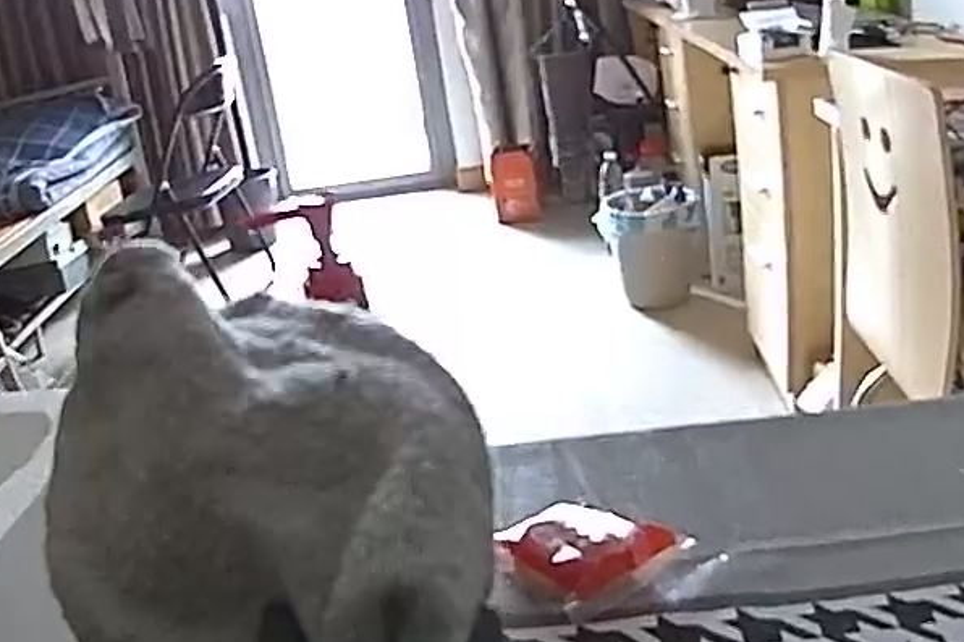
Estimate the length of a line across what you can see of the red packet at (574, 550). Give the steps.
True span ≈ 6.0 cm
Endpoints: (518, 581), (633, 519)
Apparent span = √((633 - 518)² + (581 - 519)²) = 131 px
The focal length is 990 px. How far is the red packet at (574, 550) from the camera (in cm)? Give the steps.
Distance from the camera = focal length × true span / apparent span = 990 × 6.0 / 131 = 45.3 cm
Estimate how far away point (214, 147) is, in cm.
335.6
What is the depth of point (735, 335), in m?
2.382
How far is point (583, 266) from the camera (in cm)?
296.2
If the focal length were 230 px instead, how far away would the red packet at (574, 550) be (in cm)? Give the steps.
Distance from the camera = focal length × true span / apparent span = 230 × 6.0 / 131 = 10.5 cm
